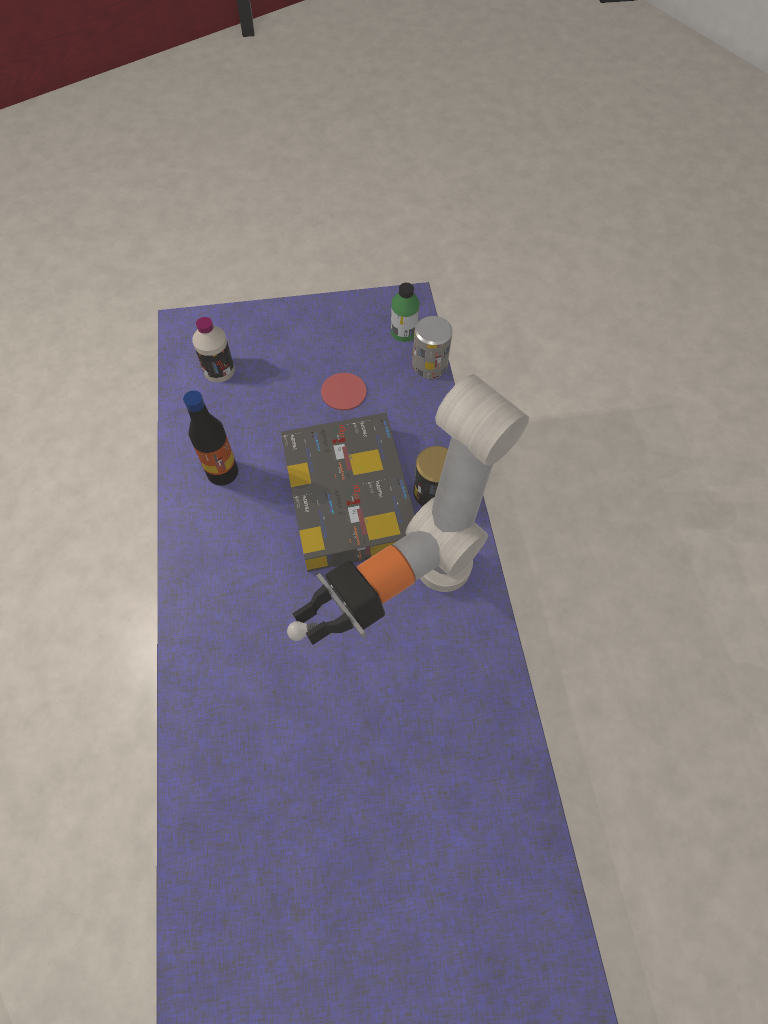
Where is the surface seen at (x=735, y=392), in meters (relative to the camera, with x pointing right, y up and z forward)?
(1.165, 0.396, 2.170)

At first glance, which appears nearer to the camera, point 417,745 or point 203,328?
point 417,745

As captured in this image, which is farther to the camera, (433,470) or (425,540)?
(433,470)

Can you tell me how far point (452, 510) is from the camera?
81.5 cm

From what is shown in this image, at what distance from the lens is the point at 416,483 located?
1.174 meters

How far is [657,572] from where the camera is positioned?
1872 millimetres

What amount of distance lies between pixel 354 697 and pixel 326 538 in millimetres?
268

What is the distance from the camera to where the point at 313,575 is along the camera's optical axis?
115.6 centimetres

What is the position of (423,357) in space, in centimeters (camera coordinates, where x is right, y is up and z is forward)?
(7.9, 30.7, 130.2)

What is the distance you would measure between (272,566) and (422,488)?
0.985ft

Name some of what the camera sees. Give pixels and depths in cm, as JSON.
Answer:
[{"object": "bottle", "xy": [404, 313], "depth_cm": 132.8}, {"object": "bulb", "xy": [299, 630], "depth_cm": 80.7}]

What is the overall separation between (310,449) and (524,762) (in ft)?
2.116

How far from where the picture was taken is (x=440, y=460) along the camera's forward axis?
3.736 ft

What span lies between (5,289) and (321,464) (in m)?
1.829

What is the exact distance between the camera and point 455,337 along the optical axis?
7.424ft

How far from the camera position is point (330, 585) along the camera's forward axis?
82.8 centimetres

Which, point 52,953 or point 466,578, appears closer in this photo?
point 466,578

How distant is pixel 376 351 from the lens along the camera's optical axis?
1.389 metres
